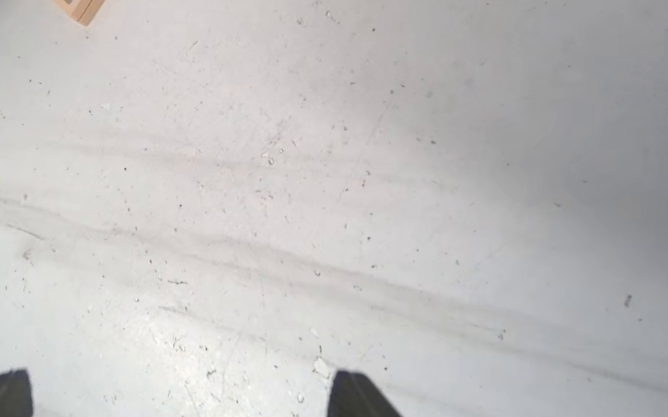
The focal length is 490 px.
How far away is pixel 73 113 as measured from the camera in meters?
0.32

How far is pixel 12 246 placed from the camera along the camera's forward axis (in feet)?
1.05

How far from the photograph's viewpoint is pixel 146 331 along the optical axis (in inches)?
11.56

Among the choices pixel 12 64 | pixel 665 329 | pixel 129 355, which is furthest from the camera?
pixel 12 64

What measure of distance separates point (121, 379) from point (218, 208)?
115 millimetres

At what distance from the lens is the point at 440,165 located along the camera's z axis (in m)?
0.27

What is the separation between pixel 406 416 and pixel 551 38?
0.584 ft

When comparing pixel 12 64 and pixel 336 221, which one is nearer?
pixel 336 221

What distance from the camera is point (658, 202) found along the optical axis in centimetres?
25.2

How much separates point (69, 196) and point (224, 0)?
0.17 metres

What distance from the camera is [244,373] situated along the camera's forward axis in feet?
0.92

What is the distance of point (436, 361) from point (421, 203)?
0.07 meters

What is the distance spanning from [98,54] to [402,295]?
9.74 inches

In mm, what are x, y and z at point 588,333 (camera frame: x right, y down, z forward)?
(97, 44, 254)

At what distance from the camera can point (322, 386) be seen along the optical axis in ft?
0.90

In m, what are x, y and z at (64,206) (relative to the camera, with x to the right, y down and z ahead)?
(-0.187, 0.003, 0.314)

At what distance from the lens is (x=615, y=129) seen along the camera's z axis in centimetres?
25.7

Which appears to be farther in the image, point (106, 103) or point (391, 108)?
point (106, 103)

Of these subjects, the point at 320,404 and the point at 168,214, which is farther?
the point at 168,214

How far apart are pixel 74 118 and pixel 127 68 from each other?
2.15 inches

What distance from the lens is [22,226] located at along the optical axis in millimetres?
320

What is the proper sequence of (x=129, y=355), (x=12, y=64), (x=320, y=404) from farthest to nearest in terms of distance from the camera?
(x=12, y=64) > (x=129, y=355) > (x=320, y=404)

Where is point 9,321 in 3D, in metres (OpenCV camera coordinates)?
(-0.227, 0.080, 0.316)
